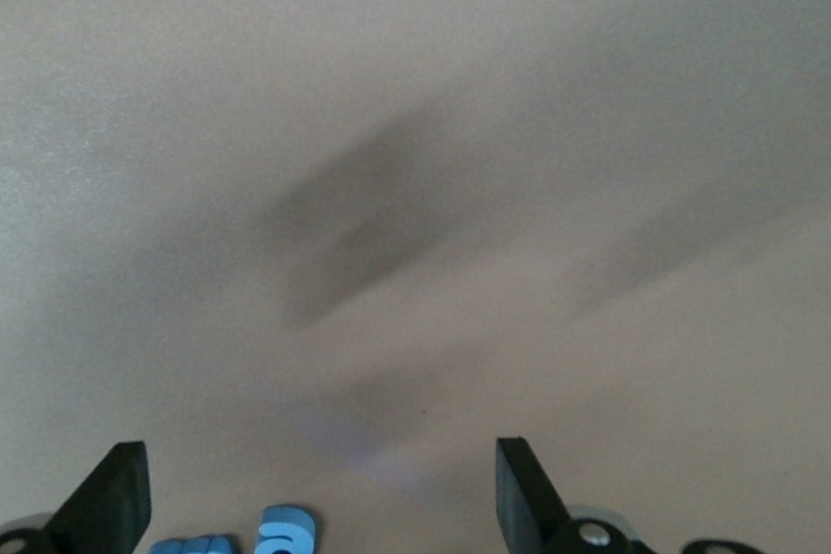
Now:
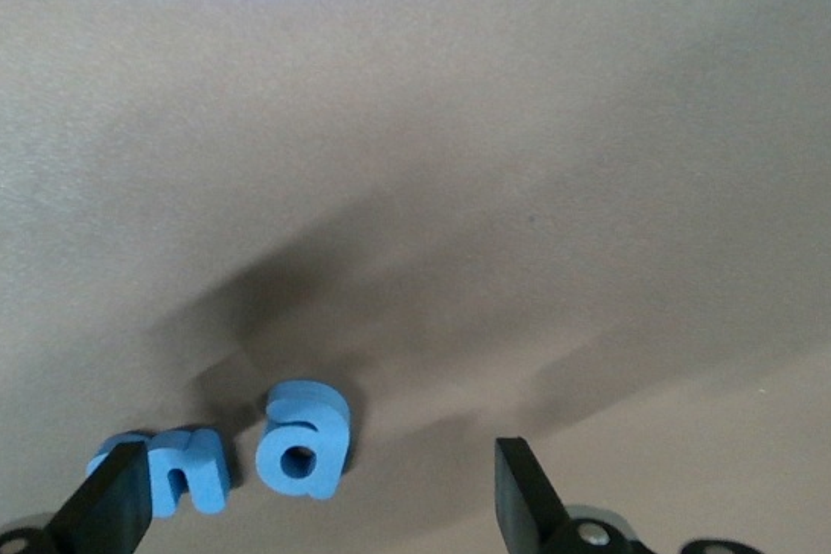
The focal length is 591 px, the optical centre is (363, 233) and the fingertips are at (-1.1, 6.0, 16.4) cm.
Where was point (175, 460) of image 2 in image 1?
out of view
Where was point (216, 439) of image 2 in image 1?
[227, 543]
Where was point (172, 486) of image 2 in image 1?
out of view
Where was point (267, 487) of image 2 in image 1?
out of view
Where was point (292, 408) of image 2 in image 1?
[276, 528]
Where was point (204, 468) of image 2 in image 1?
out of view
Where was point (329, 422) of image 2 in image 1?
[300, 536]
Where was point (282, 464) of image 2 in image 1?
out of view
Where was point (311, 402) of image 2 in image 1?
[288, 524]
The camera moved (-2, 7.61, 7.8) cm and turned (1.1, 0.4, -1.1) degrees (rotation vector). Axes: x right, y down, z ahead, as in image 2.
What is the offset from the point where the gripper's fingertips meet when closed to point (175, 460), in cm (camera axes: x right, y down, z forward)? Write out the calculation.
Match in image 1: out of view, so can't triangulate
Depth ≈ 15.8 cm
Right of the camera = (x - centre x) * depth / focal length = (175 - 363) * 15.8 / 591 = -5.0 cm
Down from the camera = (y - centre y) * depth / focal length = (460 - 233) * 15.8 / 591 = 6.1 cm
Offset = (right, down, depth) - fingertips = (-5.0, 6.1, 15.8) - (-1.1, 6.0, 16.4) = (-3.9, 0.1, -0.6) cm
Between the fingers? maybe
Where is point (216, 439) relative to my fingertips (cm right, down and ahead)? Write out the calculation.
Match in image 1: (227, 543)
Lens distortion: small
With the camera's turn undone = (227, 543) rotated by (-1.1, -0.4, 1.1) degrees = (215, 555)
Parallax in y = 555 - 439 = 116 px
Pixels from centre = 555 - 233 = 322 px
Depth = (focal length * move down - pixels from centre * move ahead) / parallax = (591 * 7.61 - 322 * 7.8) / 116 = (4497.51 - 2511.6) / 116 = 1985.91 / 116 = 17.1 cm
Right of the camera = (x - centre x) * depth / focal length = (216 - 363) * 17.1 / 591 = -4.3 cm
Down from the camera = (y - centre y) * depth / focal length = (439 - 233) * 17.1 / 591 = 6.0 cm
Offset = (right, down, depth) - fingertips = (-4.3, 6.0, 17.1) - (-1.1, 6.0, 16.4) = (-3.2, 0.0, 0.7) cm
Between the fingers? maybe
